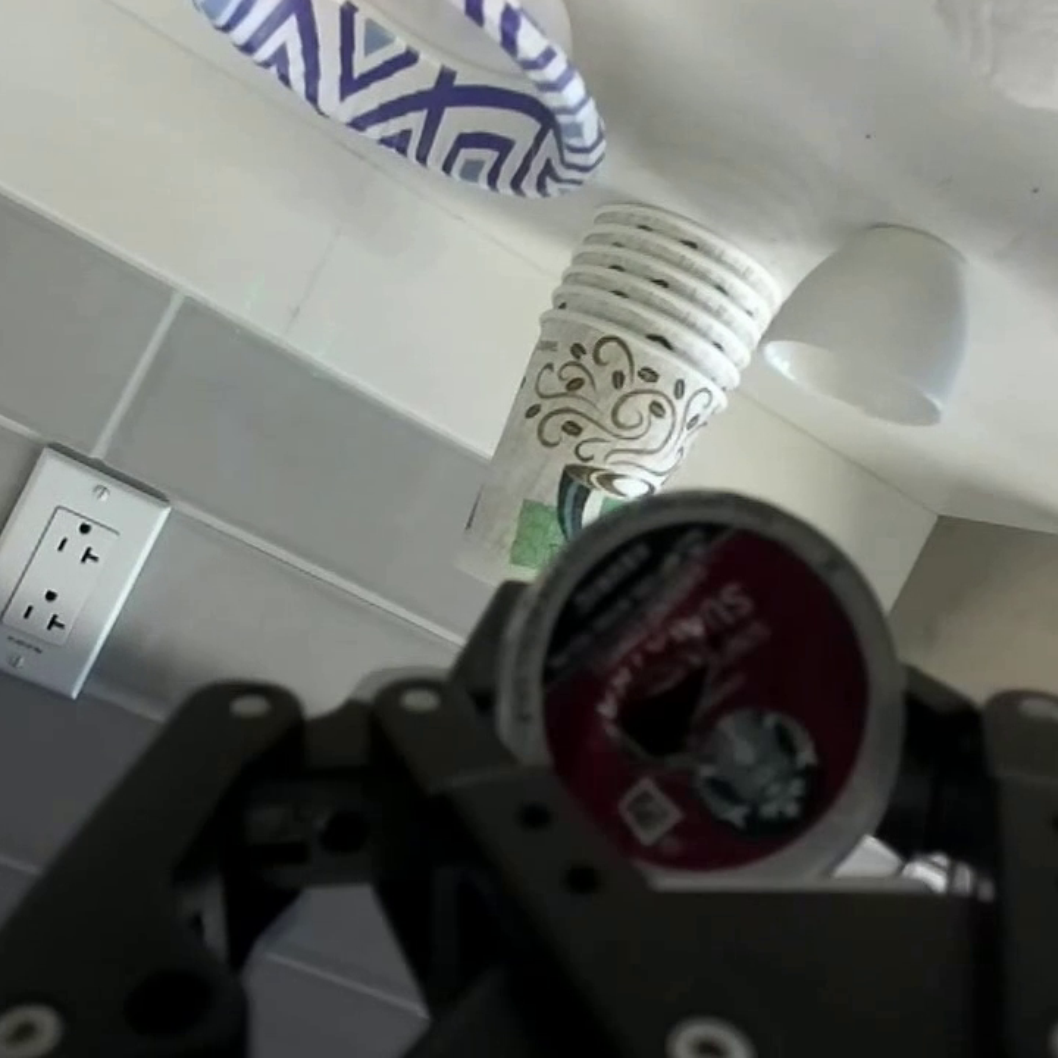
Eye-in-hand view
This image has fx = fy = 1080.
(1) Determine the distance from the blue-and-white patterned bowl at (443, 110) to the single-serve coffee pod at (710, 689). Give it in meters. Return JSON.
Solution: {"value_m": 0.294}
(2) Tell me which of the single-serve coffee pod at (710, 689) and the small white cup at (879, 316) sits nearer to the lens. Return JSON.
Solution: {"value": "single-serve coffee pod"}
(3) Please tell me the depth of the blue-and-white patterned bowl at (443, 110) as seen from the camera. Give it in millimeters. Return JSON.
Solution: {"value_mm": 380}
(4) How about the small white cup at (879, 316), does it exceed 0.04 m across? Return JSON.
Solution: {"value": true}
